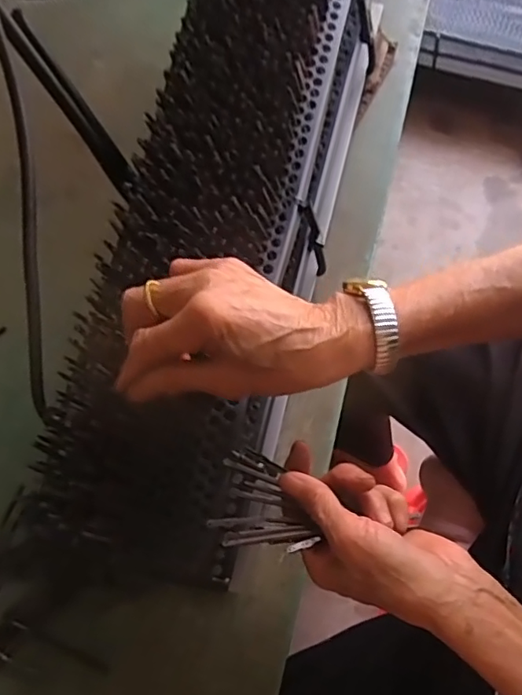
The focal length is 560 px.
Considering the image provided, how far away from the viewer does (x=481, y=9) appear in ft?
4.594

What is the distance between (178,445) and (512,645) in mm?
251

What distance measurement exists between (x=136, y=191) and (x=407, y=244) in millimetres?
827

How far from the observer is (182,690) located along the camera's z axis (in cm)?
39.8

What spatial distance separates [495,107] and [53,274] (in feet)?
4.111

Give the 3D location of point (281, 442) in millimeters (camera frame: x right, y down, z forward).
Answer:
(19, 88, 484)

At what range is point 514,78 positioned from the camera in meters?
1.368

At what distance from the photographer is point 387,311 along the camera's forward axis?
35.1cm

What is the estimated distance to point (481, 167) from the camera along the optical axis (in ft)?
4.610

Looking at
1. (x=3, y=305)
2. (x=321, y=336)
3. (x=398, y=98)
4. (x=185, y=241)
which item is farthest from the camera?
(x=398, y=98)

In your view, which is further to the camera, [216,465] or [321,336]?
[216,465]

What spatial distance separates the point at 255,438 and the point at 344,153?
0.308 metres

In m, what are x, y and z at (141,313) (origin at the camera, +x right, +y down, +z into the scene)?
(-0.067, -0.013, 0.355)

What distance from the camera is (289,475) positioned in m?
0.342

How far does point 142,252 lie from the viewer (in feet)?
1.506

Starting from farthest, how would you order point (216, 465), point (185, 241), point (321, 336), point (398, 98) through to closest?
point (398, 98) → point (185, 241) → point (216, 465) → point (321, 336)

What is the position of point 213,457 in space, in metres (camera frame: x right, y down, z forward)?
(-0.032, 0.082, 0.394)

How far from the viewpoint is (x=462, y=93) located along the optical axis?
4.842ft

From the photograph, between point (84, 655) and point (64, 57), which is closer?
point (84, 655)

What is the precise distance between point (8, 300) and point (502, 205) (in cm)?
107.8

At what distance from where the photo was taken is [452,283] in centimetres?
35.9

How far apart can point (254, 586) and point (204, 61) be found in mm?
432

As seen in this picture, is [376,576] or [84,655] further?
[84,655]
